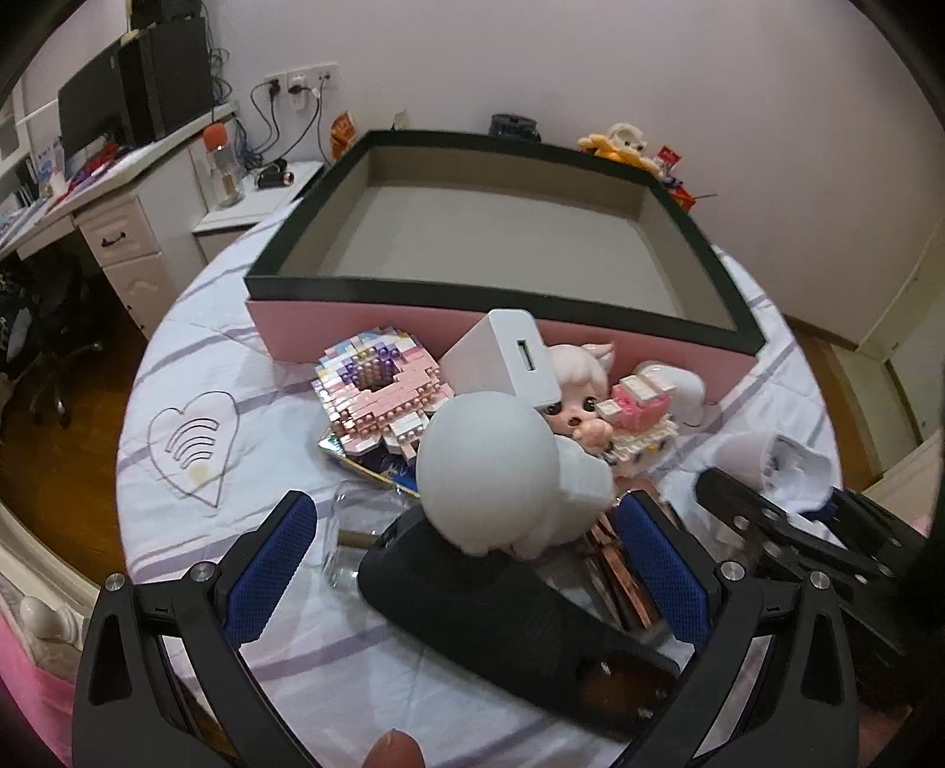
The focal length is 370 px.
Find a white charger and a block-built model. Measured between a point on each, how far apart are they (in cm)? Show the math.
White charger: at (508, 361), depth: about 13.2 cm
Block-built model: at (378, 396), depth: about 14.2 cm
Difference in the image plane: about 5.2 cm
Depth difference = 14.2 - 13.2 = 1.0 cm
Total distance = sqrt(difference in the image plane^2 + depth difference^2) = sqrt(5.2^2 + 1.0^2) = 5.3 cm
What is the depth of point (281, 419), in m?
0.17
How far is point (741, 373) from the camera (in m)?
0.17
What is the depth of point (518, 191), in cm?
31.6
